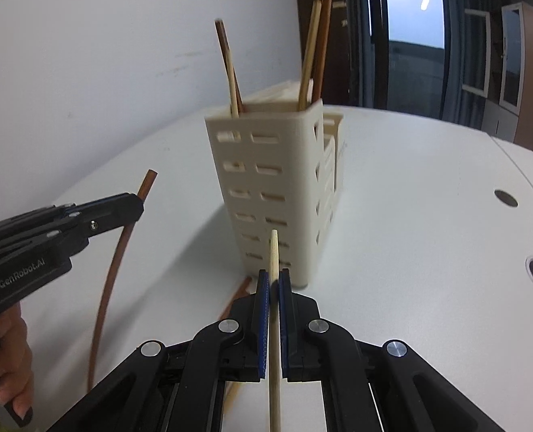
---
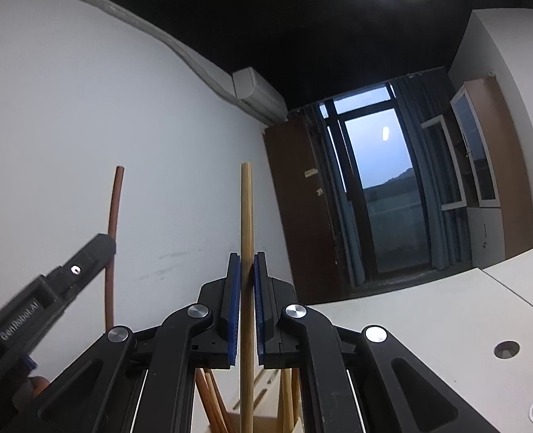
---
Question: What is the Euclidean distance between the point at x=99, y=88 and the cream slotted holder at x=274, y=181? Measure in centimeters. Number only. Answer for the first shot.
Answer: 81.3

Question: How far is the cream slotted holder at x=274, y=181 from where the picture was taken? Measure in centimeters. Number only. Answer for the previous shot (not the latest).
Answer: 18.9

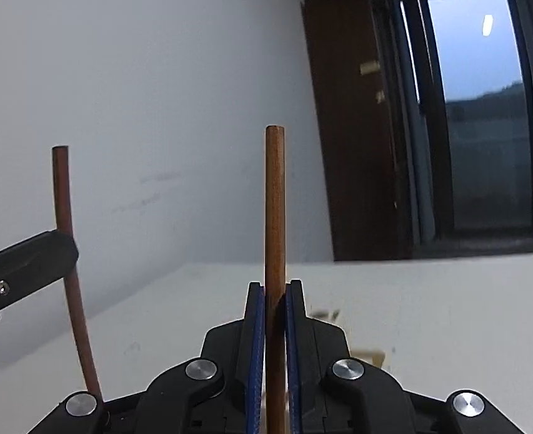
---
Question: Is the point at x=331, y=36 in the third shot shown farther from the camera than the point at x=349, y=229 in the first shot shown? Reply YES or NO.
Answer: YES

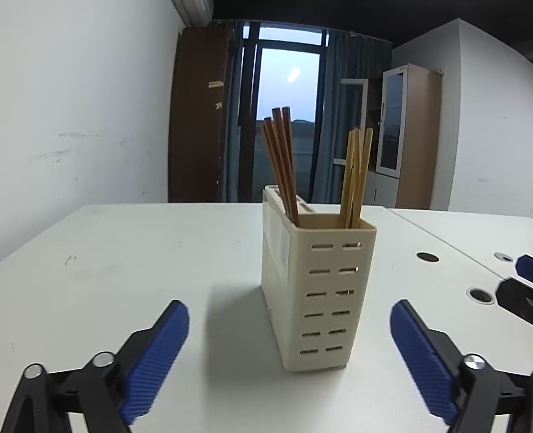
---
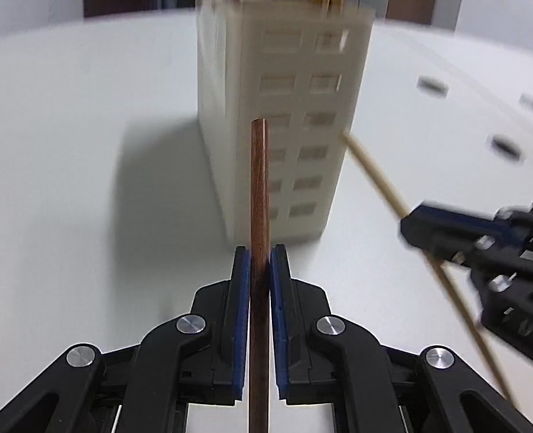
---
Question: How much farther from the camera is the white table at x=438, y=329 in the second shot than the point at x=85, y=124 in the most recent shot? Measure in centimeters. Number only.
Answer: 5.7

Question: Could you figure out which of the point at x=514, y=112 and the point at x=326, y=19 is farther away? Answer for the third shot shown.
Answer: point at x=514, y=112

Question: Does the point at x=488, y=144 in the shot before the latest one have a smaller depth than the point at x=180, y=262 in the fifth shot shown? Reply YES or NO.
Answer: NO

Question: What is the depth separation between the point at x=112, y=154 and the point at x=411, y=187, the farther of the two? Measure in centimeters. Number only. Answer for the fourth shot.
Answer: 107.1

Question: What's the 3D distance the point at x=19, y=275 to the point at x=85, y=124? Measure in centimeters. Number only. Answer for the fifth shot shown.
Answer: 22.5

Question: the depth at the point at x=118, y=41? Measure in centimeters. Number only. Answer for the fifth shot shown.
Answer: 60.2

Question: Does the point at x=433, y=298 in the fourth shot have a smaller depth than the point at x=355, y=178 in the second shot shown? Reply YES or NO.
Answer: YES

